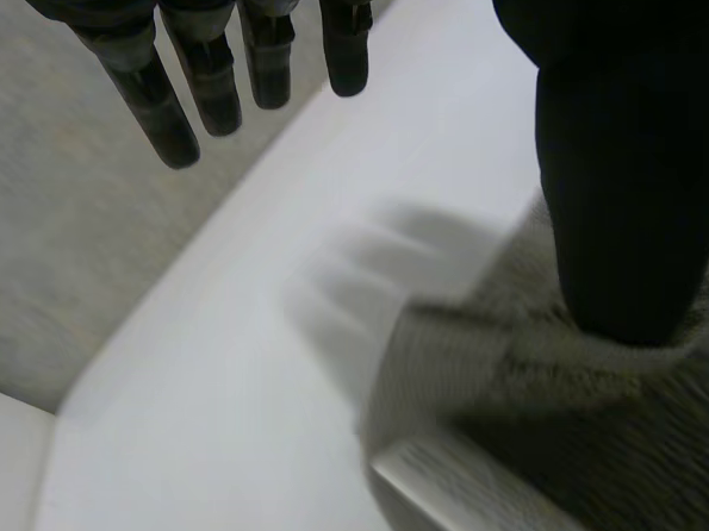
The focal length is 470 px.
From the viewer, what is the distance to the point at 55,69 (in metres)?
0.491

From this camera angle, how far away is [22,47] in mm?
473

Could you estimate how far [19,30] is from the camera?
0.469 metres

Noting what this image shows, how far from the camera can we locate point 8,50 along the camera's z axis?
0.470 m

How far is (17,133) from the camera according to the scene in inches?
19.46

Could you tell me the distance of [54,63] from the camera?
0.489 metres

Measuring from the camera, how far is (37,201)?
52.3cm

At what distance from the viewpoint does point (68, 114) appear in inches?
20.05

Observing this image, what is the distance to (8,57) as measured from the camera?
1.548 ft
